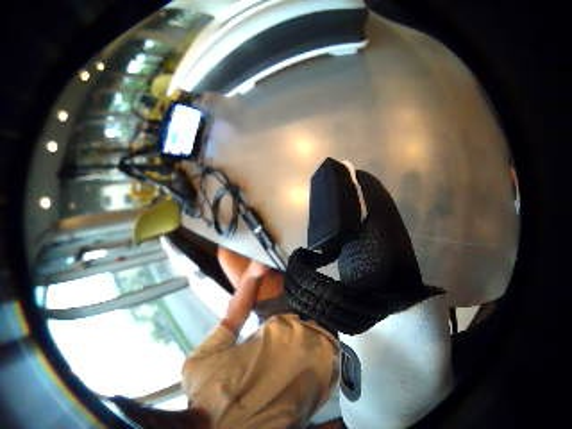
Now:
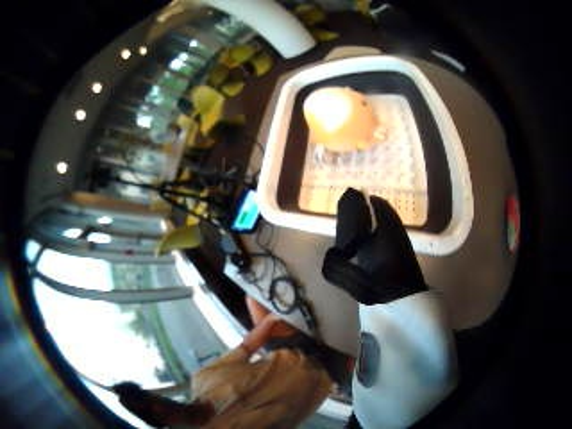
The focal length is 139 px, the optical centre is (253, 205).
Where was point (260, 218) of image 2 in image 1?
[197, 138]
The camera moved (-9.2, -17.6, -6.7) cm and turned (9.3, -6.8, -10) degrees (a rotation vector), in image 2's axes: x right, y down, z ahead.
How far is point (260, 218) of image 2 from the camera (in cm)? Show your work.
Match in image 1: (197, 138)
Lens distortion: too large to triangulate
Estimated depth ≈ 40.4 cm
